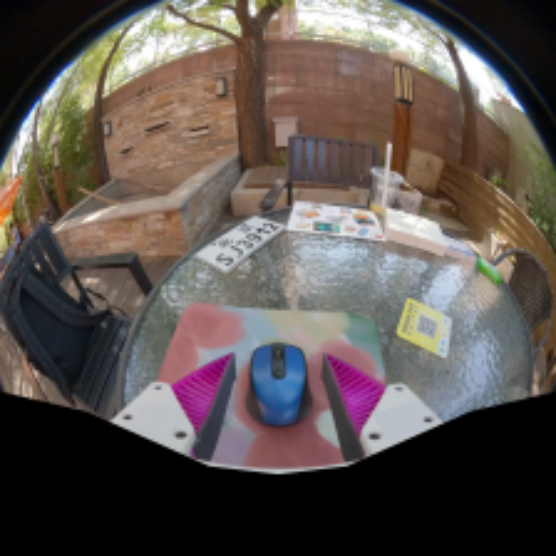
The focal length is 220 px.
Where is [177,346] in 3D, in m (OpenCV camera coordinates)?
(-0.125, 0.086, 0.240)

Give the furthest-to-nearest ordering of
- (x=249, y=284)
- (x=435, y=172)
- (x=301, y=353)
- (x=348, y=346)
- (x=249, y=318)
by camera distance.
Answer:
(x=435, y=172), (x=249, y=284), (x=249, y=318), (x=348, y=346), (x=301, y=353)

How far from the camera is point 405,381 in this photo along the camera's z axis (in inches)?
7.76

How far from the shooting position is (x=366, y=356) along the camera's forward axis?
22.7 cm

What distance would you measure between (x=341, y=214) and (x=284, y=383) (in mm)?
423

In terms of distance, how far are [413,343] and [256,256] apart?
0.926 feet

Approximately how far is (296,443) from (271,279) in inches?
9.07

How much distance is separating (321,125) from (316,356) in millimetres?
3252

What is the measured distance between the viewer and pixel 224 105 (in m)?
2.149

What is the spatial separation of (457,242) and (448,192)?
127.61 inches

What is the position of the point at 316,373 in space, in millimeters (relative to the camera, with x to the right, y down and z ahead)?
(41, 104, 215)

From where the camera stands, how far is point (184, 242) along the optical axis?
1.516 m

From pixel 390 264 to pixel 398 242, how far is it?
8.2cm

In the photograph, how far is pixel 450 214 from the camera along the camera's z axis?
231.3 centimetres

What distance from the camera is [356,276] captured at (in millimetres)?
331

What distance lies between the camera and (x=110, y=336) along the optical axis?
57.4cm

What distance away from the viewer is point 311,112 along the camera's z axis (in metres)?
2.386

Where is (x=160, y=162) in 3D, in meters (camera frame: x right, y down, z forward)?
(-1.851, -1.797, 2.673)

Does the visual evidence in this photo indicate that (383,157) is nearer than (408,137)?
No

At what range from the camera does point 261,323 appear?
0.267m

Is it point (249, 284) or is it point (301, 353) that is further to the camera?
point (249, 284)

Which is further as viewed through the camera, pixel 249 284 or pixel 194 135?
pixel 194 135

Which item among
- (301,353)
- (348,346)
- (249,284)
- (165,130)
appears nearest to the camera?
(301,353)
